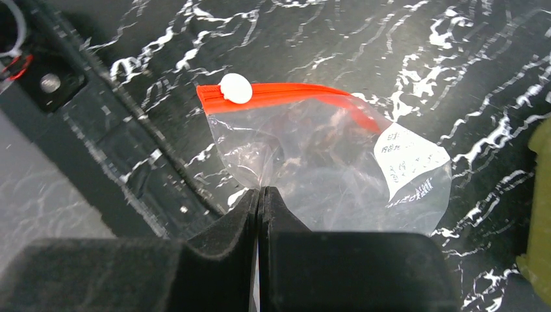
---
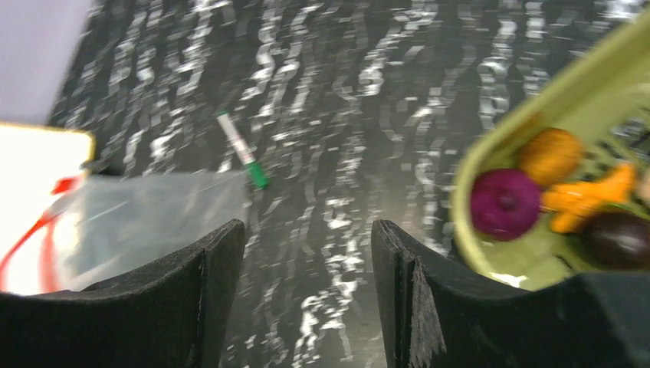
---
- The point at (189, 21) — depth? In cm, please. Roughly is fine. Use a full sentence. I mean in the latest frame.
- The range from the camera to the point at (189, 21) is 55 cm.
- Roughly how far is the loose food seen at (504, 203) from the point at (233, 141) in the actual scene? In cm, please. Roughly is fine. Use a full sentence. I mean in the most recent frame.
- The distance separating the loose food seen at (504, 203) and the point at (233, 141) is roughly 36 cm.
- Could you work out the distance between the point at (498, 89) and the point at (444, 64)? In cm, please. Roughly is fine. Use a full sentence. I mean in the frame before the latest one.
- The real-world distance between the point at (498, 89) and the point at (444, 64) is approximately 7 cm.
